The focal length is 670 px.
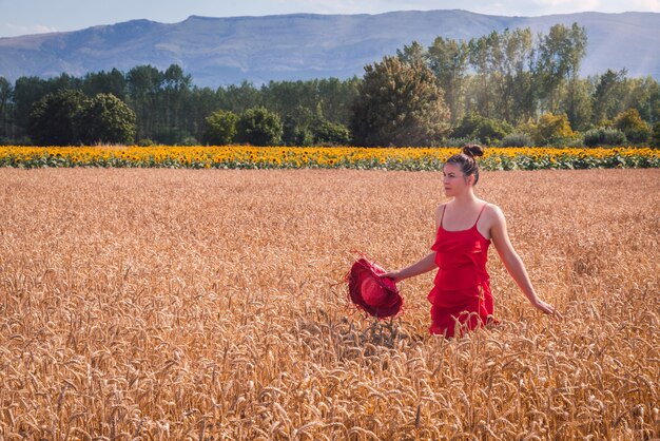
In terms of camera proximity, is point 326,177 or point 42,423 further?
point 326,177

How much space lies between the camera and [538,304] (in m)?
3.82

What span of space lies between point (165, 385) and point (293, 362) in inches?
22.0

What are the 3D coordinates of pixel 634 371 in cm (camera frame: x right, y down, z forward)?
(143, 71, 314)

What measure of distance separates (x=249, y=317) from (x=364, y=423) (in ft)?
5.15

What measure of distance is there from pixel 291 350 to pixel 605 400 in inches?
56.6

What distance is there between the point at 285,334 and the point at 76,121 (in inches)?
2276

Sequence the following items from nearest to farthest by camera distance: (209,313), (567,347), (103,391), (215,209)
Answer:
1. (103,391)
2. (567,347)
3. (209,313)
4. (215,209)

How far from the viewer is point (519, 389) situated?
9.34 ft

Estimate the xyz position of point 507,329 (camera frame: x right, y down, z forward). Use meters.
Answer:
(1.03, 0.63, 3.87)

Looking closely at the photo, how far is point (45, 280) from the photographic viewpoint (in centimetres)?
512

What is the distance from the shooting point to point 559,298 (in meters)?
4.91

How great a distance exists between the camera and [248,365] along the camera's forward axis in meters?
3.16

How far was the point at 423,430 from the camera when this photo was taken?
2535 millimetres

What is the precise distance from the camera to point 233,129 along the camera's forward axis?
58.2 m

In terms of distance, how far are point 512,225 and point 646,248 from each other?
2326 millimetres

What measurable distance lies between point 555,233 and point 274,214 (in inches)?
158

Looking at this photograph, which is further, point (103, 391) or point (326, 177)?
point (326, 177)

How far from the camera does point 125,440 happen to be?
8.21 ft

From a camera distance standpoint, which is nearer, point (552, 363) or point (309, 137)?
point (552, 363)

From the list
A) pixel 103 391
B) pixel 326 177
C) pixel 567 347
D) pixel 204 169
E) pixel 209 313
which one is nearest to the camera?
pixel 103 391

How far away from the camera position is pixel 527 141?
125 ft

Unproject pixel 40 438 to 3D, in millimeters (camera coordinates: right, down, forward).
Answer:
(-1116, 839, 2576)
